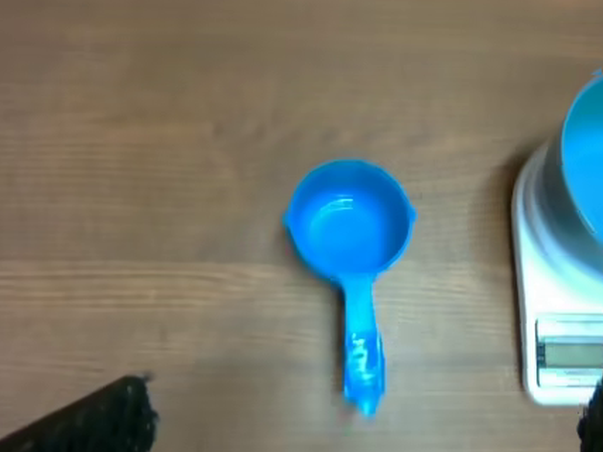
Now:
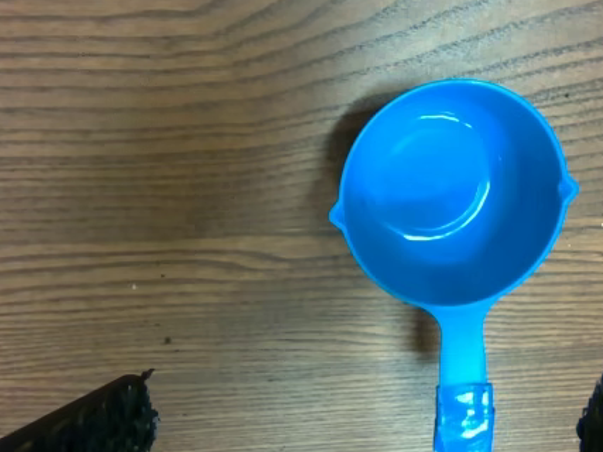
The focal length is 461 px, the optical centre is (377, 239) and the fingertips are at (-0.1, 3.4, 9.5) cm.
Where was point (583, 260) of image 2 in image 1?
[447, 289]
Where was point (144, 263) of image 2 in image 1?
[163, 276]
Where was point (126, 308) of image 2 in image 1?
[142, 308]
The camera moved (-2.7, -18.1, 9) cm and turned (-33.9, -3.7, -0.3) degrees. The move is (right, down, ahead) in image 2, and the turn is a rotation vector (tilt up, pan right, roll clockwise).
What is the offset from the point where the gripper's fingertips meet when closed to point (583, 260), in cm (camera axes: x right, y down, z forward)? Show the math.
In image 1: (447, 289)
Lens distortion: small
Corrected for the turn = (447, 289) rotated by (33.9, 3.7, 0.3) degrees = (490, -4)
Parallax in y = -4 − 260 = -264 px
Pixels from centre = -4 − 239 = -243 px
Depth = (focal length × move down − pixels from centre × move ahead) ÷ parallax = (461 × (-18.1) − (-243) × 9) ÷ (-264) = (-8344.1 − (-2187)) ÷ (-264) = -6157.1 ÷ (-264) = 23.3 cm
Right of the camera = (x − centre x) × depth ÷ focal length = (583 − 377) × 23.3 ÷ 461 = 10.4 cm
Down from the camera = (y − centre y) × depth ÷ focal length = (260 − 239) × 23.3 ÷ 461 = 1.1 cm
From the fingertips = (right, down, depth) − fingertips = (10.4, 1.1, 23.3) − (-0.1, 3.4, 9.5) = (10.5, -2.3, 13.8) cm
Between the fingers? no
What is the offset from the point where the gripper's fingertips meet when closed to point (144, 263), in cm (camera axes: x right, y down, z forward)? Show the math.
In image 1: (163, 276)
Lens distortion: small
Corrected for the turn = (163, 276) rotated by (33.9, 3.7, 0.3) degrees = (172, -18)
Parallax in y = -18 − 263 = -281 px
Pixels from centre = -18 − 239 = -257 px
Depth = (focal length × move down − pixels from centre × move ahead) ÷ parallax = (461 × (-18.1) − (-257) × 9) ÷ (-281) = (-8344.1 − (-2313)) ÷ (-281) = -6031.1 ÷ (-281) = 21.5 cm
Right of the camera = (x − centre x) × depth ÷ focal length = (144 − 377) × 21.5 ÷ 461 = -10.9 cm
Down from the camera = (y − centre y) × depth ÷ focal length = (263 − 239) × 21.5 ÷ 461 = 1.1 cm
From the fingertips = (right, down, depth) − fingertips = (-10.9, 1.1, 21.5) − (-0.1, 3.4, 9.5) = (-10.8, -2.3, 12.0) cm
Between the fingers? no
